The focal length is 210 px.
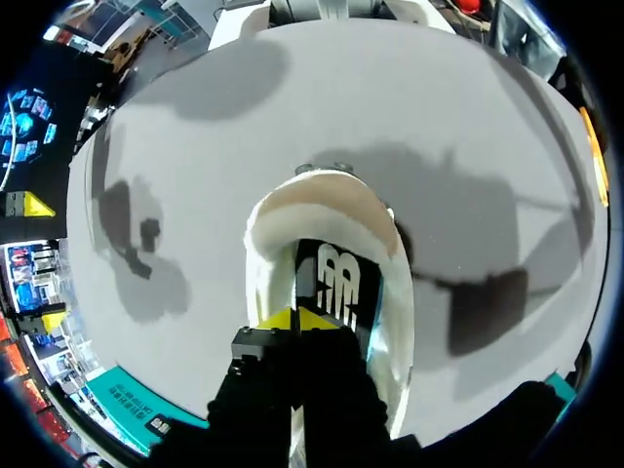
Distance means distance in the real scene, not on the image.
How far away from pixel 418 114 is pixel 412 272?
143 mm

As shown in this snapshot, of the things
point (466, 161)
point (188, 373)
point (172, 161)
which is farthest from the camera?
point (188, 373)

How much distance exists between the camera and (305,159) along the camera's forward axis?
0.169m

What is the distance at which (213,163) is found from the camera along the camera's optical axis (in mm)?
188

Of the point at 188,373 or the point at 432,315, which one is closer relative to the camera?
the point at 432,315

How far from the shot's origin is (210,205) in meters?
0.190

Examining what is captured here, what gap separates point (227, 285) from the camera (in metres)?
0.191

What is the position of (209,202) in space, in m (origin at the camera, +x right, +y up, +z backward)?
(-0.094, 0.030, -0.190)

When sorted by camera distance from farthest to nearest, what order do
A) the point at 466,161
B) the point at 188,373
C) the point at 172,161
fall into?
the point at 188,373, the point at 172,161, the point at 466,161

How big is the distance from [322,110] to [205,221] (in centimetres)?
15.6

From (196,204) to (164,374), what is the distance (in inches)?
12.59

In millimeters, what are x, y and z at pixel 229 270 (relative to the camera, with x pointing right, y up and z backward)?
(-72, -37, -190)

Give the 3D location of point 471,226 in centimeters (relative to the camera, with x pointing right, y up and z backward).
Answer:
(15.2, 0.5, -14.1)

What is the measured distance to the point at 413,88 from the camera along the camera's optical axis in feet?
0.470

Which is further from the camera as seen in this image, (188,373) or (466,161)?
(188,373)

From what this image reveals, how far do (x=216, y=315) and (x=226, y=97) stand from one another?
0.241 metres

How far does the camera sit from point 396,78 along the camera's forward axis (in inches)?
5.74

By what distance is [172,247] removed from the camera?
205 millimetres

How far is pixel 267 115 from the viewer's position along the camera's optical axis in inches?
6.83

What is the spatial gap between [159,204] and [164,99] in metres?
0.161

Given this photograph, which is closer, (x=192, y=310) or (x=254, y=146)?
(x=254, y=146)

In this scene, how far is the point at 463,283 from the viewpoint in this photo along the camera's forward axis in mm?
145

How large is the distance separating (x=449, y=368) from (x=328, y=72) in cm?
34.1
